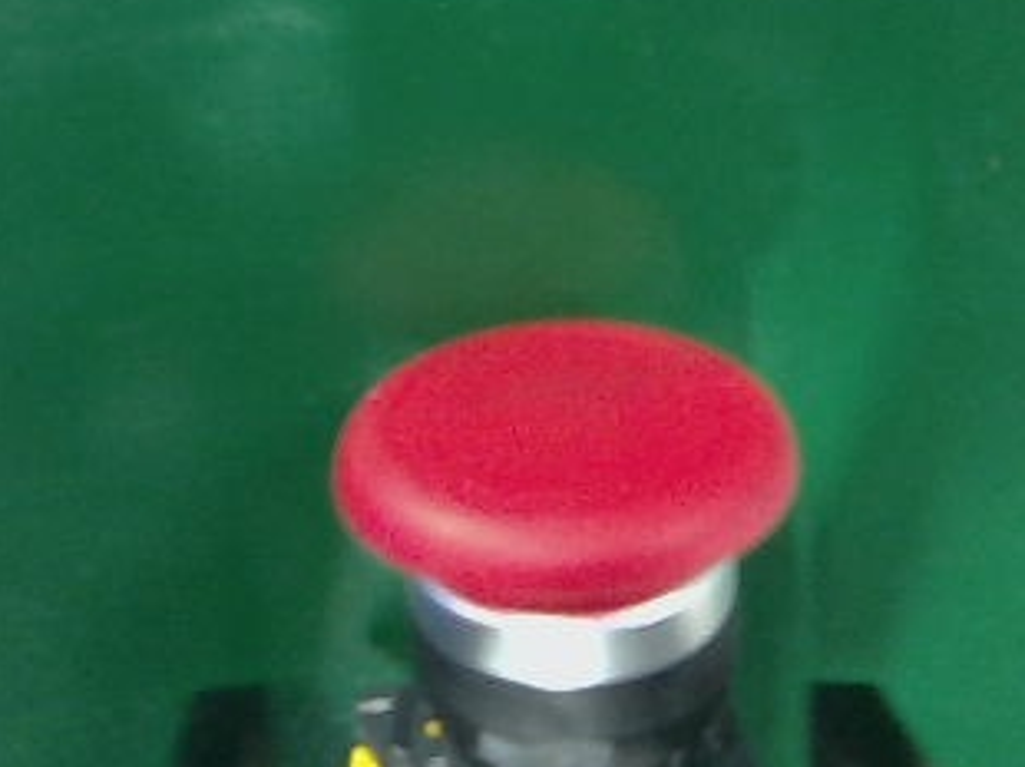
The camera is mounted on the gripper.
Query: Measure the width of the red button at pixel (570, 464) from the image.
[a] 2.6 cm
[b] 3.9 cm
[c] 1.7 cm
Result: [b]
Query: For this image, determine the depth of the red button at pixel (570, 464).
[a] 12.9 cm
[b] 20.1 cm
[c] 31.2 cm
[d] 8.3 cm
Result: [a]
